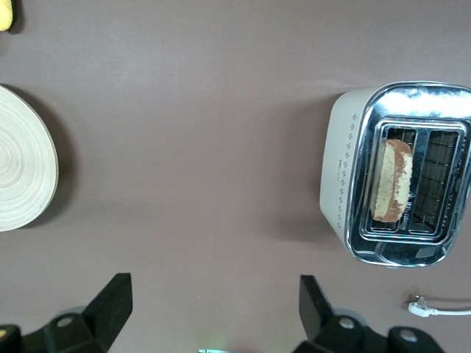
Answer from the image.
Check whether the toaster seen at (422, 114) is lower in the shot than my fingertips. no
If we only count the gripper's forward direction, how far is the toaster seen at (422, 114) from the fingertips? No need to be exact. 19 cm
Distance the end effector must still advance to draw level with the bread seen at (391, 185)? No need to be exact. 19 cm
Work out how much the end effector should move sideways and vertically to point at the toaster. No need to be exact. 24 cm to the right, then 12 cm up
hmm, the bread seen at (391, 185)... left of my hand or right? right
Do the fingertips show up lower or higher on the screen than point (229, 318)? higher
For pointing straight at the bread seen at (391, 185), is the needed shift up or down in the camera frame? up
